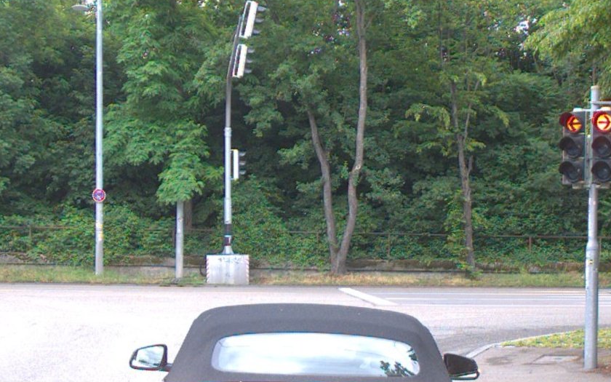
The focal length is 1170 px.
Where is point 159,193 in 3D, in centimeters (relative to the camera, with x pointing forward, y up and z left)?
(4337, -9, 540)

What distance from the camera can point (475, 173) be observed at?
45.8 m

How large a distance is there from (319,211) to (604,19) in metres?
25.1

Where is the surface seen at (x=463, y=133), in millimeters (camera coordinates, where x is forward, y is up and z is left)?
(40285, 1848, -5392)

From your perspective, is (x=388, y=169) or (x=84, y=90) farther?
(x=84, y=90)

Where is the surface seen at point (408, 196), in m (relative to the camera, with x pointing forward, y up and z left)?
(43.07, -0.19, -3.76)

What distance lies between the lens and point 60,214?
4391cm

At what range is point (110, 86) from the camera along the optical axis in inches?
1765

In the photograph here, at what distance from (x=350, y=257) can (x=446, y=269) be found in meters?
3.37

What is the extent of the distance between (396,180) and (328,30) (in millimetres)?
5524

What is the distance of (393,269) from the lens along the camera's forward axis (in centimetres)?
4088

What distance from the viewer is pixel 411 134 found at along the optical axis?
44.1 meters

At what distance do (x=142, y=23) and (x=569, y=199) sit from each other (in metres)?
16.1

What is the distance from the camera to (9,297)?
31.3m

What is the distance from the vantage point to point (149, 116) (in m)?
41.5

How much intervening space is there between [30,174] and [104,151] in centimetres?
476

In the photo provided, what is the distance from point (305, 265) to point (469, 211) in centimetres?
587

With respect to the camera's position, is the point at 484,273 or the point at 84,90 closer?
the point at 484,273

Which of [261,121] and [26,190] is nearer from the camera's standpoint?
[261,121]

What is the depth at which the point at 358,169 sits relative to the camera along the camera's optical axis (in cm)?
3967

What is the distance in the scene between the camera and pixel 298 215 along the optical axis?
43.9m
